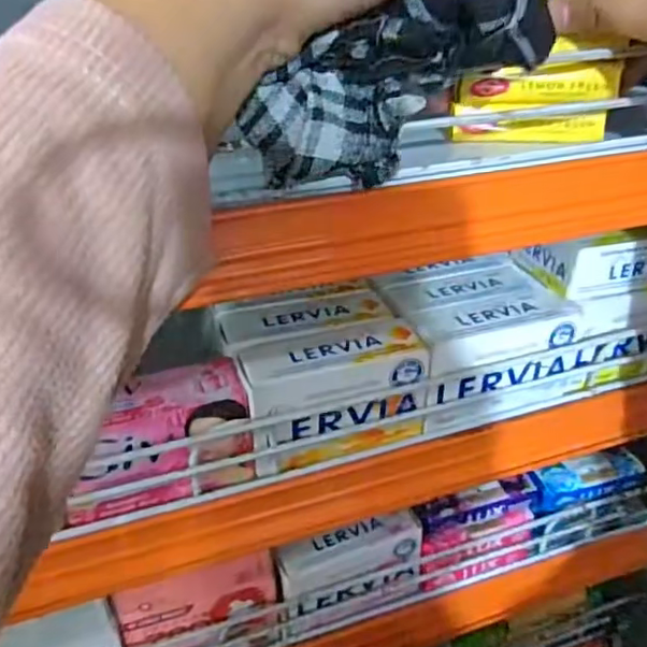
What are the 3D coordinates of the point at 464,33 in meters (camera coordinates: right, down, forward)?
(0.051, -0.106, 0.231)

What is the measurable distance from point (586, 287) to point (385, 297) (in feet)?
0.364

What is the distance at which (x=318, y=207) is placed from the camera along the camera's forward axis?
26.6 centimetres

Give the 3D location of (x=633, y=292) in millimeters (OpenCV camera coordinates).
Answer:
(178, -18, 363)

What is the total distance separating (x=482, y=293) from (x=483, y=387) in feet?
0.179

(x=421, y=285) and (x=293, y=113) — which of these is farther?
(x=421, y=285)

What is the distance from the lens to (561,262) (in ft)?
1.178

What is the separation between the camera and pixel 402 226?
0.907ft

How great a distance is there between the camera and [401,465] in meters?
0.367

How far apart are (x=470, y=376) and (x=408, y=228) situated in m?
0.106

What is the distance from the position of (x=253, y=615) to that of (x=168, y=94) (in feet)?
1.077

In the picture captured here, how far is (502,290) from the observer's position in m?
0.367

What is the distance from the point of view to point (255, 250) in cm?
26.3

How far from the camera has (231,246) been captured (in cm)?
25.7

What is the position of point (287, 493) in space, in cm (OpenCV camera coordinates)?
(-2.0, 9.4, 35.0)

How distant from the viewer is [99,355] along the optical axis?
158 mm

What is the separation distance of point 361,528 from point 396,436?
0.094 m

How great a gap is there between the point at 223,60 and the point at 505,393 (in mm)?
246

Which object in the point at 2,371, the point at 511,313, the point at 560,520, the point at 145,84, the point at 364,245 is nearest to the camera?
the point at 2,371

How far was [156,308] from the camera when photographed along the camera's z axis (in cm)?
19.3

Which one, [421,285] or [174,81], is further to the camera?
[421,285]

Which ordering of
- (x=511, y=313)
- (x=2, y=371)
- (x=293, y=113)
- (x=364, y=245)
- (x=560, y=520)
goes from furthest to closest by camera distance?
(x=560, y=520) → (x=511, y=313) → (x=364, y=245) → (x=293, y=113) → (x=2, y=371)

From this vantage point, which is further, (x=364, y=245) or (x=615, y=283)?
(x=615, y=283)
